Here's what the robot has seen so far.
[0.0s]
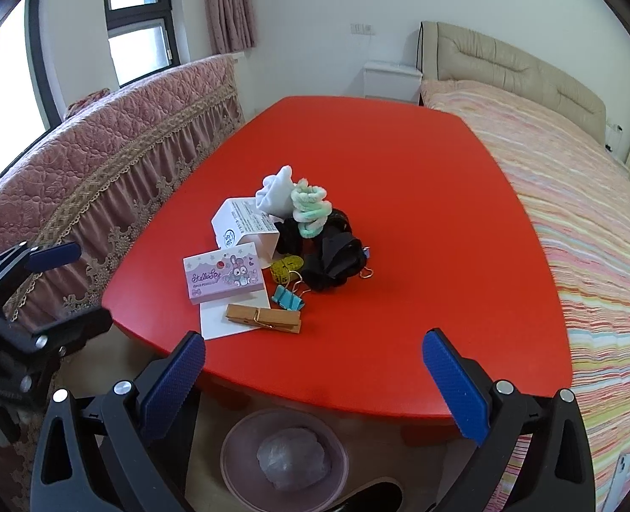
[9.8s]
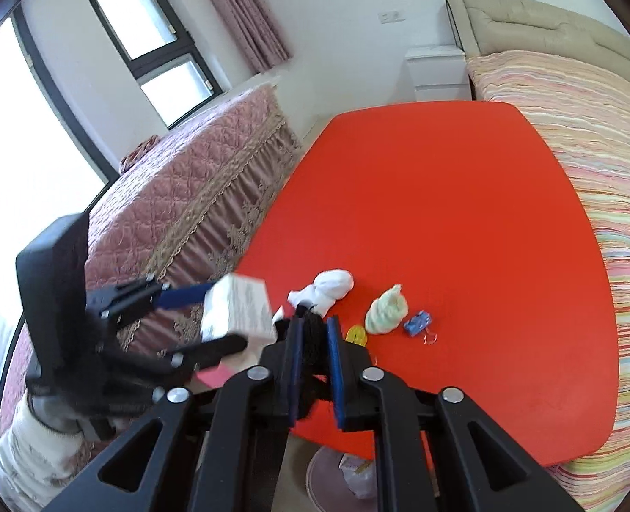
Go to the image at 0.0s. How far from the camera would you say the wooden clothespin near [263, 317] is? 19.5 centimetres
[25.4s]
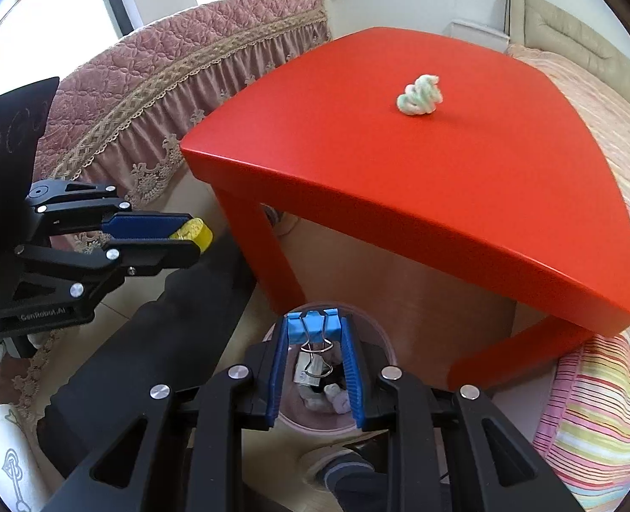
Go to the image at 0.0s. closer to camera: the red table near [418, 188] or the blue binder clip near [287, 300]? the blue binder clip
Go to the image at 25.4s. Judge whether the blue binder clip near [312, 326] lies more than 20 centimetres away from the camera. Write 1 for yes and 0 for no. 0
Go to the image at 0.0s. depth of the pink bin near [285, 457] 46.3 centimetres
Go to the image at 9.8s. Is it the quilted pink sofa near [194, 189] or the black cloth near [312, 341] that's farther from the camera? the quilted pink sofa
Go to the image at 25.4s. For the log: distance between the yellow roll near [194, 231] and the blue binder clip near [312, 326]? 8.4 centimetres
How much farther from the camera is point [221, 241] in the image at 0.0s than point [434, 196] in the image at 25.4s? 7.1 centimetres
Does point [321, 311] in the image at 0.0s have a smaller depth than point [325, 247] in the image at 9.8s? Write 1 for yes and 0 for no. 1
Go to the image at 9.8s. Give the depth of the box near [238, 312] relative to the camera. 17.3 centimetres
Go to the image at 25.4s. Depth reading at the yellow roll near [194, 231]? 13.6 centimetres
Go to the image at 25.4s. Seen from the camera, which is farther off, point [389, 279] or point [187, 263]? point [389, 279]
